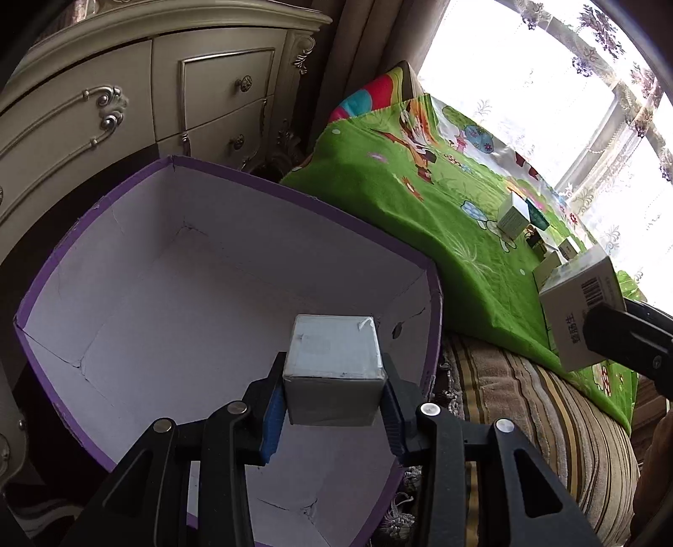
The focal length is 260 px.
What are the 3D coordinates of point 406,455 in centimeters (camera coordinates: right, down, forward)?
(2.2, 4.9, 6.4)

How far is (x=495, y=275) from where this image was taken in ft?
0.799

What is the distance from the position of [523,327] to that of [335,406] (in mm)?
227

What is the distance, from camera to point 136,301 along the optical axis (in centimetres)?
23.2

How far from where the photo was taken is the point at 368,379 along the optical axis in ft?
0.306

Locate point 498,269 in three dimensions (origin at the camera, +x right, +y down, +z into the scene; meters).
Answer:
(0.189, -0.024, 0.252)

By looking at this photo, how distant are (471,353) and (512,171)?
0.649 m

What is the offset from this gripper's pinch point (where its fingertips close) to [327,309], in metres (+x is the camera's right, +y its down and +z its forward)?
(-0.005, -0.015, 0.151)

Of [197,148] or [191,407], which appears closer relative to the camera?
[191,407]

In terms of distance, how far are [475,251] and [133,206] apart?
14.44 inches

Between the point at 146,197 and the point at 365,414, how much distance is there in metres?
0.274

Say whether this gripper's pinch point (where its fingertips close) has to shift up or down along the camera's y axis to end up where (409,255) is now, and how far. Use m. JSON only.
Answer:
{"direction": "up", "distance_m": 0.066}

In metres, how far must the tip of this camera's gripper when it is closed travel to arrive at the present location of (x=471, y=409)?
0.102

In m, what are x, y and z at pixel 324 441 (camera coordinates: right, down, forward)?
(-0.007, 0.135, 0.205)

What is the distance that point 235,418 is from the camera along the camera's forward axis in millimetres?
71

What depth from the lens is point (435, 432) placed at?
65 mm

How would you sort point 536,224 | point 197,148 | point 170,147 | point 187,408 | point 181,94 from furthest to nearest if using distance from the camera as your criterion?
point 536,224
point 197,148
point 170,147
point 181,94
point 187,408

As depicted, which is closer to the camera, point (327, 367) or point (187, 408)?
point (327, 367)

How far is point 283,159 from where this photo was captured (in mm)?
556

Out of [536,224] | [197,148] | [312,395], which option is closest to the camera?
[312,395]

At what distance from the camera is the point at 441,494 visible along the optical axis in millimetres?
43

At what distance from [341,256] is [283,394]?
0.169 m

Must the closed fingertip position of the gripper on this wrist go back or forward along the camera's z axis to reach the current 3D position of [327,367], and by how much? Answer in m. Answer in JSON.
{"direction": "back", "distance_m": 0.032}

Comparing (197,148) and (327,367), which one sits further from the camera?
(197,148)

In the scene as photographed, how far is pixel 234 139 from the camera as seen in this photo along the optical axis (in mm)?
362

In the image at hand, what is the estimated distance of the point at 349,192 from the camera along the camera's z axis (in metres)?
0.218

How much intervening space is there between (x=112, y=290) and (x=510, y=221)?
50.9 centimetres
